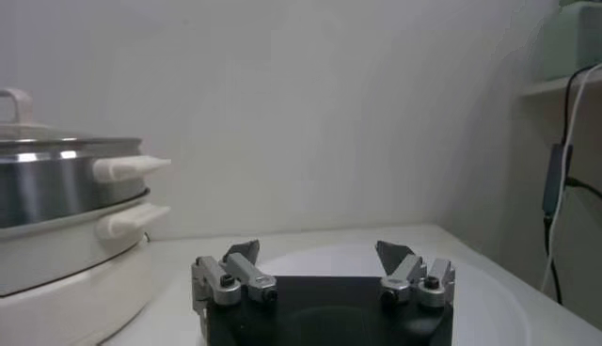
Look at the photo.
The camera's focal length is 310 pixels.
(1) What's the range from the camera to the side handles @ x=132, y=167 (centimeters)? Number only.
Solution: 31.1
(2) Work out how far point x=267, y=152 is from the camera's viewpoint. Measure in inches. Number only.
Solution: 25.1
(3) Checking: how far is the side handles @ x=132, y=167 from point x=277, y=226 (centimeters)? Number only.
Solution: 38.3
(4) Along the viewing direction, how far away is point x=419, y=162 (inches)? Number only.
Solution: 26.0
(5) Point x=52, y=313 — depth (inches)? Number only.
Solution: 10.9
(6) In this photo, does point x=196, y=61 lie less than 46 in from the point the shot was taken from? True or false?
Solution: True
